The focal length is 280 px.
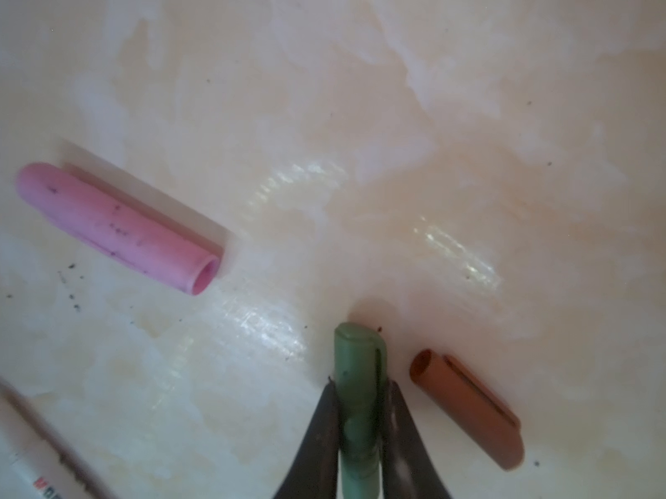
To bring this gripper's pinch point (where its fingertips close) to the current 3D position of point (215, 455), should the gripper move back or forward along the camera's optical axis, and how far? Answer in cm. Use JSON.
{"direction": "forward", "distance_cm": 2.0}

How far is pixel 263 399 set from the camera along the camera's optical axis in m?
0.106

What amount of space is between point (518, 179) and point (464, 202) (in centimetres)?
1.6

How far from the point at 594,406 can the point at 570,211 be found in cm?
6.3

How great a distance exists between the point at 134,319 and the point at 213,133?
6.8 cm

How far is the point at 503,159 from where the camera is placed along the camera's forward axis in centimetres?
7.4

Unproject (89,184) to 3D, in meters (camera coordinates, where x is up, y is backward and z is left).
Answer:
(0.020, -0.096, 0.077)

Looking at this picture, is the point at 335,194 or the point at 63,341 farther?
the point at 63,341

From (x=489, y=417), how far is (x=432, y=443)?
0.99 inches

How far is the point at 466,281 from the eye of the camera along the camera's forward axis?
8.4cm

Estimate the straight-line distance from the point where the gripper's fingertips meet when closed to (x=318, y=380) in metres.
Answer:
0.014

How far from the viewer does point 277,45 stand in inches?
3.04

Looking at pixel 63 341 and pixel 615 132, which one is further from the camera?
pixel 63 341

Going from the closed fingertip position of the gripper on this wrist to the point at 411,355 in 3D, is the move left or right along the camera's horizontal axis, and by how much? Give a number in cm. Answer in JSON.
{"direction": "right", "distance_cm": 1.8}

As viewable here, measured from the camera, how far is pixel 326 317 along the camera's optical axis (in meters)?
0.094

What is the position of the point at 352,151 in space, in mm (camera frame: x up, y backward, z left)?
(27, -80, -6)

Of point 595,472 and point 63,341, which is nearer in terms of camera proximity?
point 595,472

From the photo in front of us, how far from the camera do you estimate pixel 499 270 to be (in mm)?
81

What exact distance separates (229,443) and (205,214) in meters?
0.082

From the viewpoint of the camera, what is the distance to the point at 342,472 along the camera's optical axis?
89 mm

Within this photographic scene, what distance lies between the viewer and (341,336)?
0.089 metres

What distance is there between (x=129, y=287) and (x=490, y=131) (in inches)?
4.93

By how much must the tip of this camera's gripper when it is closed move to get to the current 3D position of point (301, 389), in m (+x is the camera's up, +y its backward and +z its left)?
(0.000, -0.007, 0.019)

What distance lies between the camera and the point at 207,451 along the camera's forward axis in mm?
116

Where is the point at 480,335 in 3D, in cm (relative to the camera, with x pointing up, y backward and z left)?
(-2.6, -8.7, -4.8)
